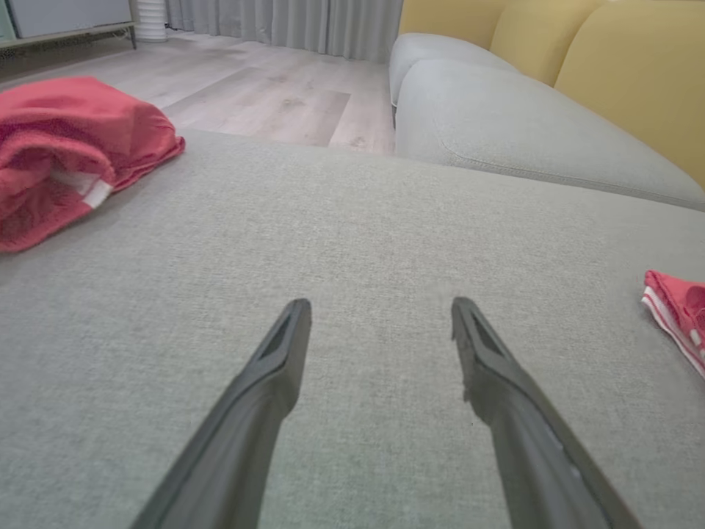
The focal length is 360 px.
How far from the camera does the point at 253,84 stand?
6.979 feet

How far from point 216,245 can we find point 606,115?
126.0 centimetres

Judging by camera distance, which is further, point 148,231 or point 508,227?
point 508,227

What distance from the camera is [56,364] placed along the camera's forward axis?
0.170 metres

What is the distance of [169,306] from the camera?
201 mm

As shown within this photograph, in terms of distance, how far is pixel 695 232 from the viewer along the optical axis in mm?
342

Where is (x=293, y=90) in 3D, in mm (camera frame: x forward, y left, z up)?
(2119, 335, 997)

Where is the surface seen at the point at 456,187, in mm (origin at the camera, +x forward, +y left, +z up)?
(362, -106, 78)

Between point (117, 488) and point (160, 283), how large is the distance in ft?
0.356

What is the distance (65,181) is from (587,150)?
75.2 cm

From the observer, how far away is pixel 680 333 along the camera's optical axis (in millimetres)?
207

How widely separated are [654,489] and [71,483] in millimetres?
247

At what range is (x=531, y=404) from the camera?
0.066 m

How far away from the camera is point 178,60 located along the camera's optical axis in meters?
2.382

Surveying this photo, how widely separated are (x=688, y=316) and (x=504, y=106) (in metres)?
0.711

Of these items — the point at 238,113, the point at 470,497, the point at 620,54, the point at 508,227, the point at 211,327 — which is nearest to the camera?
the point at 470,497

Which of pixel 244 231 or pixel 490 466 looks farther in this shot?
pixel 244 231

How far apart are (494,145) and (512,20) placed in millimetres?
2010

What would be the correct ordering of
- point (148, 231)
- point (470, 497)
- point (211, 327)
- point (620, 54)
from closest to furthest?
point (470, 497) → point (211, 327) → point (148, 231) → point (620, 54)

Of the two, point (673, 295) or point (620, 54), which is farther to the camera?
point (620, 54)

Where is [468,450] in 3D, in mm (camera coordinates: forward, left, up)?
(153, -52, -84)

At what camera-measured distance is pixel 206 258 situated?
232 millimetres

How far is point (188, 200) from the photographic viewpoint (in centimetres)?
28.7
